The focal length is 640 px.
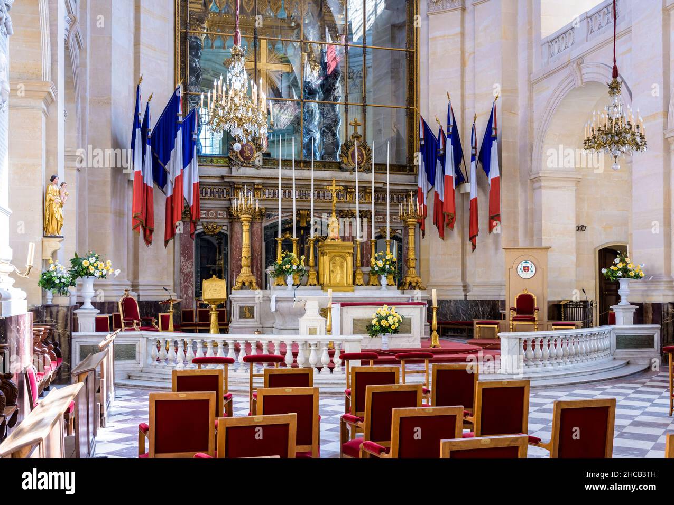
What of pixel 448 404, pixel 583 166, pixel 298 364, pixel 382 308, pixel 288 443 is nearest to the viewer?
pixel 288 443

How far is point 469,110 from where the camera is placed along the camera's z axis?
17880 millimetres

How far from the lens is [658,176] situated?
40.8 feet

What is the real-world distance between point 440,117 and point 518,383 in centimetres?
1447

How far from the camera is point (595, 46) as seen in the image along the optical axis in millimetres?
14194

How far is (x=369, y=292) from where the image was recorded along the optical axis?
13990mm

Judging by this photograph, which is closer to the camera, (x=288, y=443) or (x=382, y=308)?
(x=288, y=443)

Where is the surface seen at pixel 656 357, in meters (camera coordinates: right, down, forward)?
(5.80, 1.92, 11.55)

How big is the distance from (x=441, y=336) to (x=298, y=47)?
369 inches

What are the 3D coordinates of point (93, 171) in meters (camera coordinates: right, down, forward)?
(-5.51, -1.83, 14.45)

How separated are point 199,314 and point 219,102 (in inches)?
245

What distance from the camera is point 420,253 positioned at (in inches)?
726

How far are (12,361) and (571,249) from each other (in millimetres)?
14064

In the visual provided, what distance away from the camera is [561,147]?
16.1 meters

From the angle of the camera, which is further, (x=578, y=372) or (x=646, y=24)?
(x=646, y=24)

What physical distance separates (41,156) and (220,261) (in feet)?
26.7

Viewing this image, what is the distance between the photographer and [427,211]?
18.2 m

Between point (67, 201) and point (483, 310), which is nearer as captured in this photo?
point (67, 201)

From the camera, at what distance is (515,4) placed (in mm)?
17033

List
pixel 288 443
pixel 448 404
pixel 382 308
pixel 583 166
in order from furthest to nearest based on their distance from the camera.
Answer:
pixel 583 166, pixel 382 308, pixel 448 404, pixel 288 443

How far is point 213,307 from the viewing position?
1198 centimetres

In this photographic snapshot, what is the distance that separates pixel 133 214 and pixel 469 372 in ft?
34.9

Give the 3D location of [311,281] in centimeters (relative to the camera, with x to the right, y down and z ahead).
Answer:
(-58, 66, 1435)
